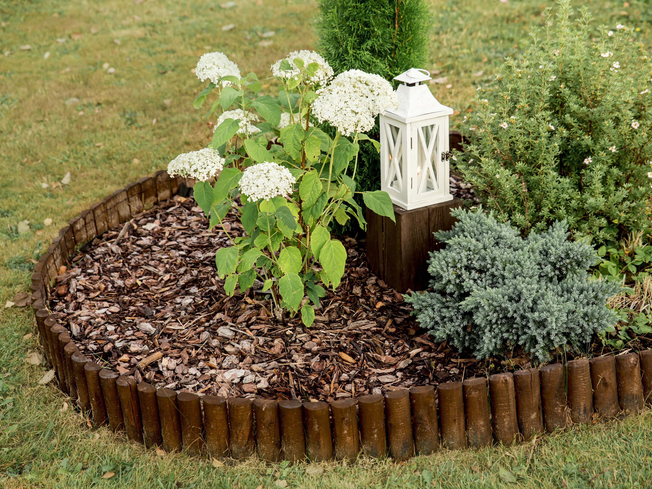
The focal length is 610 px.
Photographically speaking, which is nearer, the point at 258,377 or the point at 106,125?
the point at 258,377

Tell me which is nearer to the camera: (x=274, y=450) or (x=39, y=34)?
(x=274, y=450)

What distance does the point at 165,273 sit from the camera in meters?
4.32

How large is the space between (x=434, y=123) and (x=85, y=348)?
2.52 meters

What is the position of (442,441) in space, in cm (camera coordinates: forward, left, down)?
(294, -57, 96)

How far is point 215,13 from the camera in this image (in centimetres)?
966

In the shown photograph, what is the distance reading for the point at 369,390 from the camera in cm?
324

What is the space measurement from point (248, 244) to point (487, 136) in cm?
170

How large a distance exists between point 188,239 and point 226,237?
29 centimetres

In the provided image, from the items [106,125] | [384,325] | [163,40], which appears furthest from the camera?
[163,40]

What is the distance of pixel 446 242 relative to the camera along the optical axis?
12.0 ft

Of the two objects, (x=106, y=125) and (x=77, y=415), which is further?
(x=106, y=125)

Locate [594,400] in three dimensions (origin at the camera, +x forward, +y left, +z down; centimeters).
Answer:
(300, -132, 77)

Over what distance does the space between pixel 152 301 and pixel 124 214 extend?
1.32 meters

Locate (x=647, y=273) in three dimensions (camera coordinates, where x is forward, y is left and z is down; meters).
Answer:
(3.71, -1.96, 0.17)

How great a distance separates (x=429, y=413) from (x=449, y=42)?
237 inches

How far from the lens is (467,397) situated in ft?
9.42

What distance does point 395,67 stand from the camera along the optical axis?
434cm

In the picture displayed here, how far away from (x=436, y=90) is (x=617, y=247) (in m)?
3.33

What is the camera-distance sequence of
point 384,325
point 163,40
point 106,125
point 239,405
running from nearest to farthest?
point 239,405 → point 384,325 → point 106,125 → point 163,40

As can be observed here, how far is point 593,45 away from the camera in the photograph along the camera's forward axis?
3.92m

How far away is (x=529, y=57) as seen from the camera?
4090 millimetres

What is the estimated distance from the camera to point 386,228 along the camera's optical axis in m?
3.95
